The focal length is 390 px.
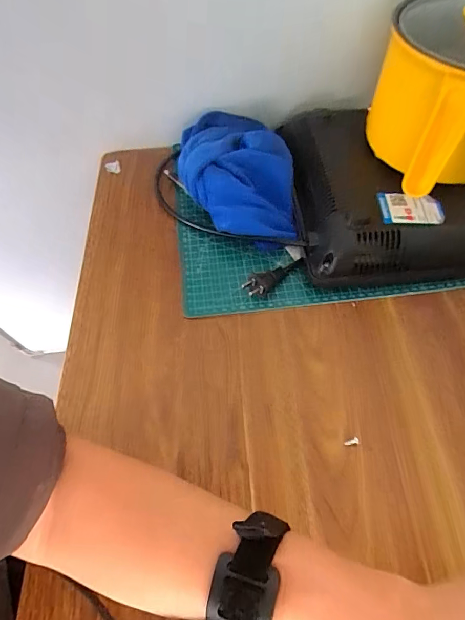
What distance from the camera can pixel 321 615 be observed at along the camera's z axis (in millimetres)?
199

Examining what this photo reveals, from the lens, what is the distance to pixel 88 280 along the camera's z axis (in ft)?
1.444

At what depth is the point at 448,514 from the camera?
0.309 metres

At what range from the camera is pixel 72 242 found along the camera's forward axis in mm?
741

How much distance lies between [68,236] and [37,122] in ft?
0.748

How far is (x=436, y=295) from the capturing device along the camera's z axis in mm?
427

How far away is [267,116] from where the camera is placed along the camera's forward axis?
0.558 m

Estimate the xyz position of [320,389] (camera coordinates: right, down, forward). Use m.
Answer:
(0.083, 0.075, 0.369)

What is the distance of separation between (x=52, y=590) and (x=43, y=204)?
1.983 ft

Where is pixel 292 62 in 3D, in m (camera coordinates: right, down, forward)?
(0.060, -0.249, 0.394)

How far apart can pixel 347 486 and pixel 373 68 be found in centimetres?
50.2

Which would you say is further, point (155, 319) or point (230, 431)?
point (155, 319)

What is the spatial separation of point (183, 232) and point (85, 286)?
132 mm

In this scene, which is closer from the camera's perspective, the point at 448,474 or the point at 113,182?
the point at 448,474

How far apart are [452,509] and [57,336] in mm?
840

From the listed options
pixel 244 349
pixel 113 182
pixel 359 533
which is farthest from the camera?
pixel 113 182

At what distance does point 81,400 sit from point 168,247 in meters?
0.205

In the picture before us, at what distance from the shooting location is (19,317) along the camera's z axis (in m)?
0.884

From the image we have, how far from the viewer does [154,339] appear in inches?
15.62

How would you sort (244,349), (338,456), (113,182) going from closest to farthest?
(338,456)
(244,349)
(113,182)

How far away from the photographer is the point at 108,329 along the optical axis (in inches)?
16.07

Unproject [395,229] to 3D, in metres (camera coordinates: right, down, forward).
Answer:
(0.168, -0.082, 0.402)
